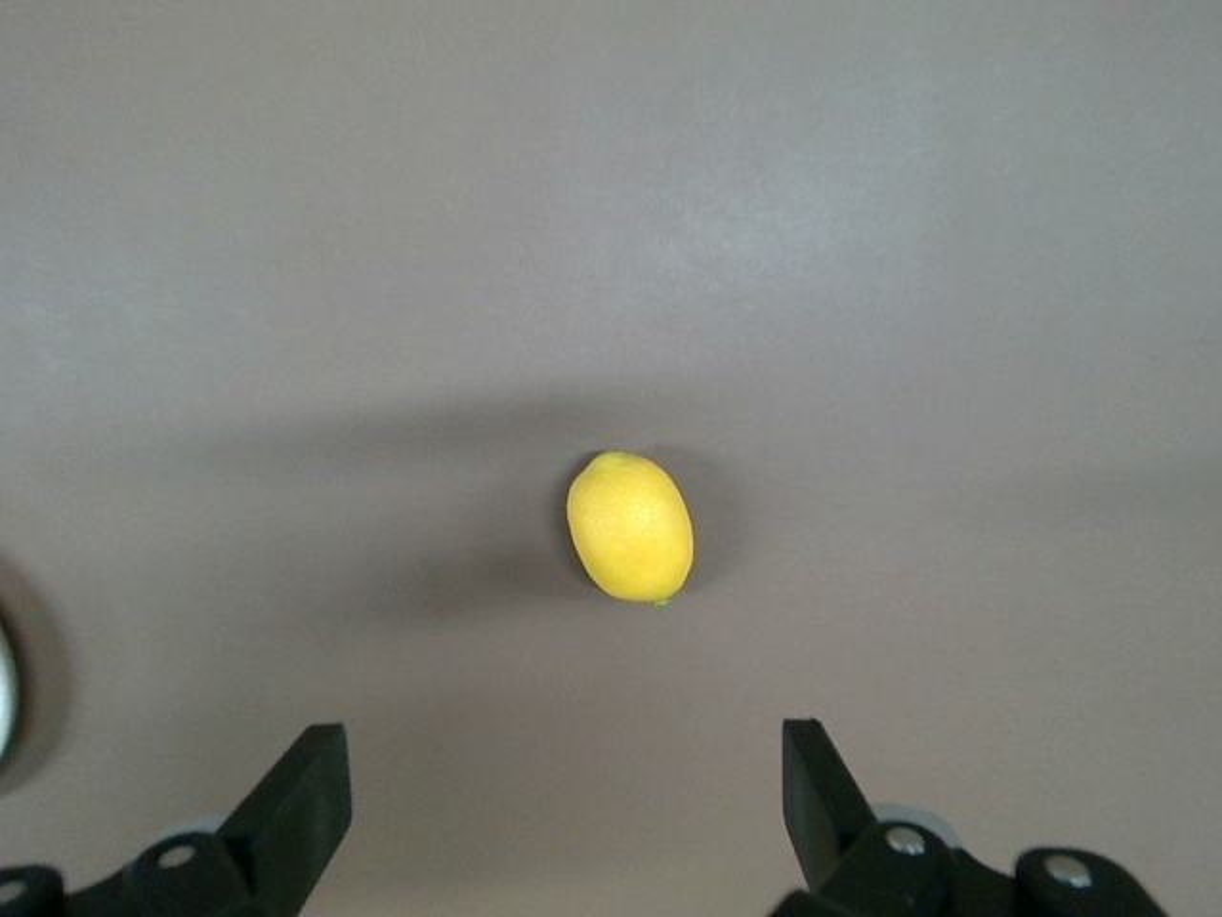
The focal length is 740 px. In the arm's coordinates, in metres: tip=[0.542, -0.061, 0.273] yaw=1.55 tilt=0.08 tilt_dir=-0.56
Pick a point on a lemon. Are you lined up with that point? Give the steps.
Lemon: at (631, 526)
Spot straight below the gripper: (608, 493)
Error right in the picture ≈ 0.012 m
Error up in the picture ≈ -0.016 m
Picture right, in the arm's axes = (cos(yaw), sin(yaw)) = (cos(1.55), sin(1.55)) = (0.021, 1.000)
Picture up, in the arm's axes = (-sin(yaw), cos(yaw)) = (-1.000, 0.021)
Move = error right × picture right + error up × picture up = 0.012 × (0.021, 1.000) + (-0.016) × (-1.000, 0.021) = (0.016, 0.012) m
New position = tip + move = (0.542, -0.061) + (0.016, 0.012) = (0.558, -0.049) m
Distance to move = √(0.016² + 0.012²) = 0.02000 m
Lined up (within 0.02 m)? 0.02000 ≥ 0.02, so no
